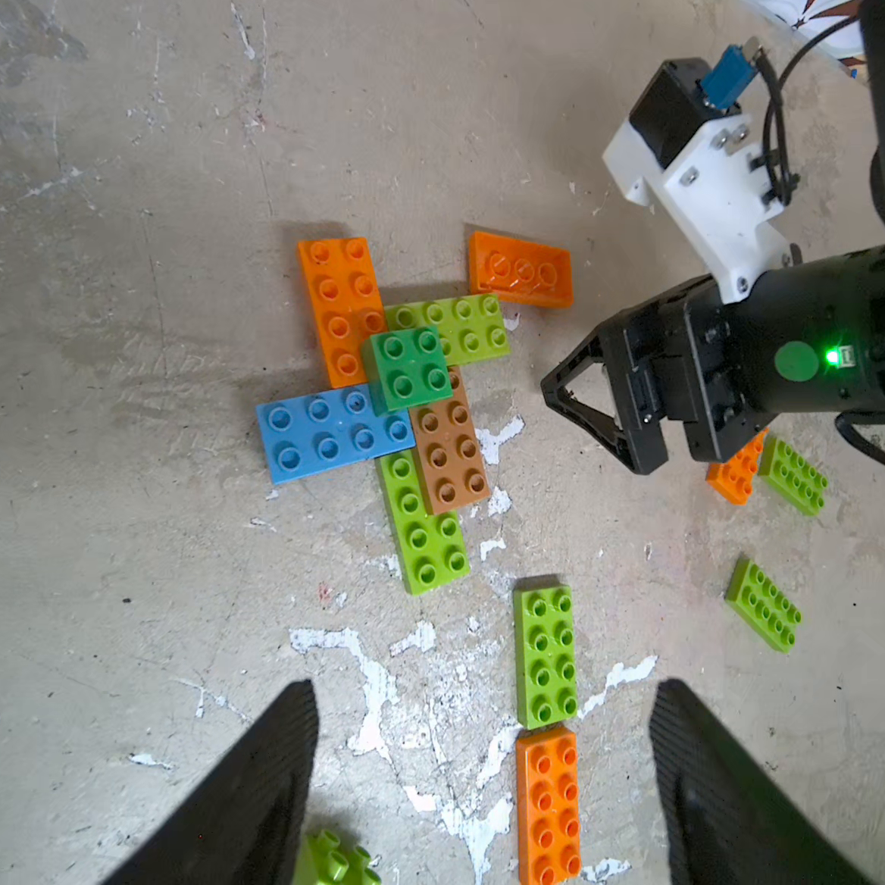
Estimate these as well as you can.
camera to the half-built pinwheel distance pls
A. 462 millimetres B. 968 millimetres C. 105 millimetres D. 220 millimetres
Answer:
D
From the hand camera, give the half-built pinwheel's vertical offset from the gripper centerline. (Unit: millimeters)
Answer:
7 millimetres up
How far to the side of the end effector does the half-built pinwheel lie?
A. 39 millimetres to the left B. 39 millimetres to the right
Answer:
A
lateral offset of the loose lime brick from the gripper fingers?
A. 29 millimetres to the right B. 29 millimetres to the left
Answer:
A
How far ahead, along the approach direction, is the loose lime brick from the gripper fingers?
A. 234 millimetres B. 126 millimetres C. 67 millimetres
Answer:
B
